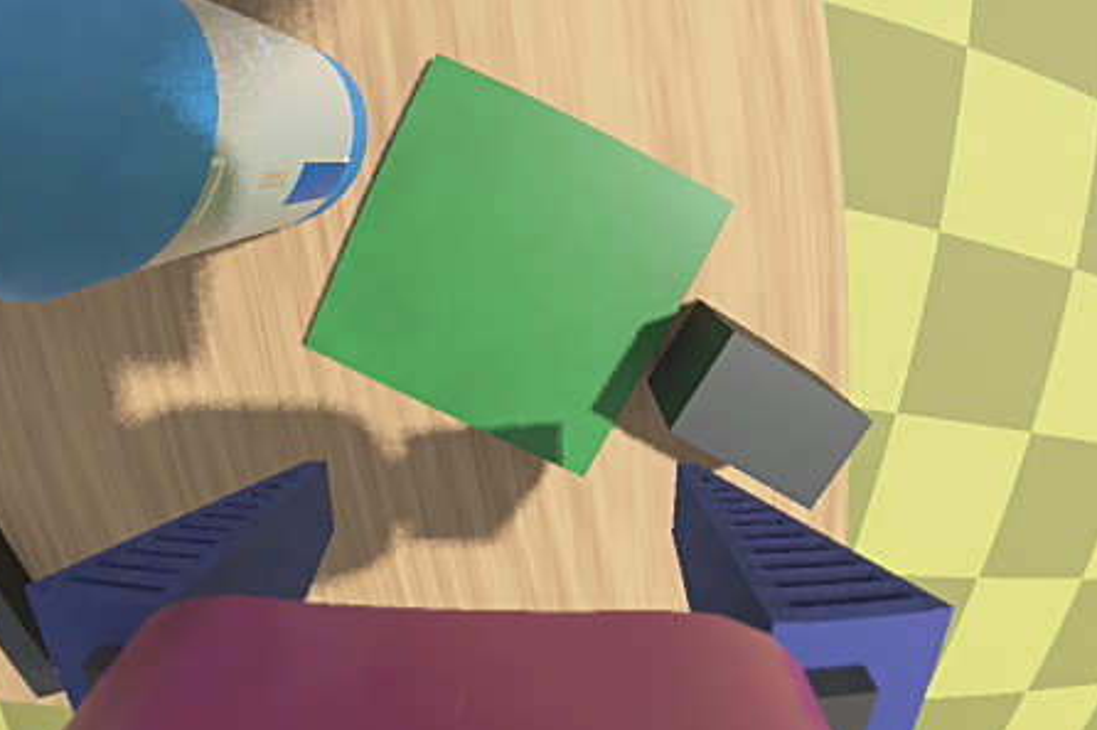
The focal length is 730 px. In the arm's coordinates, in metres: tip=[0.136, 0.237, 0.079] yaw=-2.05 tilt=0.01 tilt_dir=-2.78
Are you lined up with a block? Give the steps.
Block: pixel (753, 406)
Spot straight below the gripper: (511, 414)
Offset right in the image ≈ 0.054 m
Offset up in the image ≈ 0.013 m
Image right, in the arm's axes = (cos(yaw), sin(yaw)) = (cos(-2.05), sin(-2.05)) = (-0.461, -0.887)
Image up, in the arm's axes = (-sin(yaw), cos(yaw)) = (0.887, -0.461)
Move = offset right × image right + offset up × image up = 0.054 × (-0.461, -0.887) + 0.013 × (0.887, -0.461) = (-0.013, -0.054) m
Goal = tip + move = (0.136, 0.237) + (-0.013, -0.054) = (0.123, 0.183) m
Distance to move = √((-0.013)² + (-0.054)²) = 0.056 m
Lined up (within 0.02 m)? 0.056 ≥ 0.02, so no
